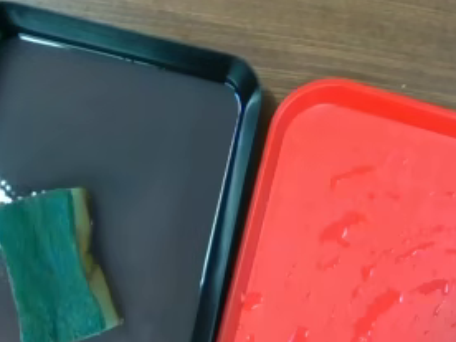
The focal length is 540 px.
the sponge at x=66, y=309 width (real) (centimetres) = 4.9
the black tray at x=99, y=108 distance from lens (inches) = 14.0
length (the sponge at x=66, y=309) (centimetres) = 8.8
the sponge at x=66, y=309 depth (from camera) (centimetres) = 31.2
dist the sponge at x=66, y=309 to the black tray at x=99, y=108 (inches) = 5.1
